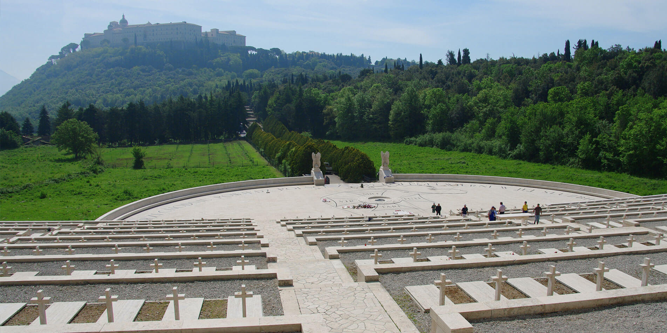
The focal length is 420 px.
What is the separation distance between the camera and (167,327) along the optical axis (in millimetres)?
7355

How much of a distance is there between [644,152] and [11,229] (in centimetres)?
5304

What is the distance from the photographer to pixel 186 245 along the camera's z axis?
15453mm

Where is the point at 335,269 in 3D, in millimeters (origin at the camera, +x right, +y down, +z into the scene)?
(52, 3029, 12547)

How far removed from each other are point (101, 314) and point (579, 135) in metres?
55.5

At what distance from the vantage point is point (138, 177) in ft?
162

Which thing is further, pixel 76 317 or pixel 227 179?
pixel 227 179

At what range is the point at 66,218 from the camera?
29531mm

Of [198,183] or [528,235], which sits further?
[198,183]

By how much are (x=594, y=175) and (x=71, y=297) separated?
50023 millimetres

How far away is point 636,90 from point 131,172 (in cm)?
7400

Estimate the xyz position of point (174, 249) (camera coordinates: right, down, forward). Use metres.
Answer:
(-5.76, 2.99, 15.38)

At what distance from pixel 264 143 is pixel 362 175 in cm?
3410

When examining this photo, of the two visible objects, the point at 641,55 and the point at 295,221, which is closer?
the point at 295,221

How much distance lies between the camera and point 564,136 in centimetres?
5200

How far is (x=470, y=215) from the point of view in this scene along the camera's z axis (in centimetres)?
2619

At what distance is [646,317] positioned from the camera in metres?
8.16

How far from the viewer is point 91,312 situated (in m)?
8.81

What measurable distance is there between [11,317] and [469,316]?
896 centimetres

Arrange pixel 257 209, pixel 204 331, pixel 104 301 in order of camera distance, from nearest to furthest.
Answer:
pixel 204 331
pixel 104 301
pixel 257 209

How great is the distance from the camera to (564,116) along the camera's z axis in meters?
57.0

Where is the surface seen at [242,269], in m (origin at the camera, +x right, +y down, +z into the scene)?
(-2.47, 2.79, 11.51)

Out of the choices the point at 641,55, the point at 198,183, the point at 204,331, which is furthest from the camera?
the point at 641,55
